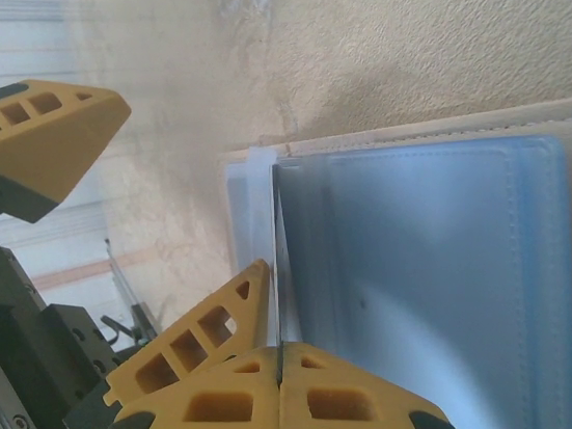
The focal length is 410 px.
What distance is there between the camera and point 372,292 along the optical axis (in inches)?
4.45

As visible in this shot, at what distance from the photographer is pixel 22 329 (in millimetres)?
143

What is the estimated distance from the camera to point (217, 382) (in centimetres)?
7.2

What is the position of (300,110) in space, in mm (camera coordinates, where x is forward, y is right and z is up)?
(132, 5, 33)

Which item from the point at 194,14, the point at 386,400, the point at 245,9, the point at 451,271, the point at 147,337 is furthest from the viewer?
the point at 147,337

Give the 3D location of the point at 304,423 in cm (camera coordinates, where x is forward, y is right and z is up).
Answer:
(6.0, 0.3, -3.1)

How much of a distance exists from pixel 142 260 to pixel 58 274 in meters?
0.35

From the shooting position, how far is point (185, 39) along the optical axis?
20.0 centimetres

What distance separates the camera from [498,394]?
8.6 centimetres

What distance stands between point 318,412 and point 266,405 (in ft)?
0.04

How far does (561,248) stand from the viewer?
0.230ft

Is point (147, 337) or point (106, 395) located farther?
point (147, 337)

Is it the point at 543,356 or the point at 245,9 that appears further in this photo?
the point at 245,9

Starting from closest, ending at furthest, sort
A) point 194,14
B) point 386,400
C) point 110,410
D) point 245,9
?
point 386,400 < point 110,410 < point 245,9 < point 194,14

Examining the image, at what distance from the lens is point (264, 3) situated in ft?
0.45

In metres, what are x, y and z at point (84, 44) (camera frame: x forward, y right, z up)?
(0.446, -0.222, 0.188)

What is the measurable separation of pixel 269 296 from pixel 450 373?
68 millimetres

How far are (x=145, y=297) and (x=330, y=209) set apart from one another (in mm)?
415

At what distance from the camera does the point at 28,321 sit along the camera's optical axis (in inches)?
5.89

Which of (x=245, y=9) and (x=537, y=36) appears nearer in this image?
(x=537, y=36)

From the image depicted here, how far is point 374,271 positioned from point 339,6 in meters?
0.07

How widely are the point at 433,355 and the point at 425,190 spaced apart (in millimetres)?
41

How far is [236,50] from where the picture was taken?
0.16 meters
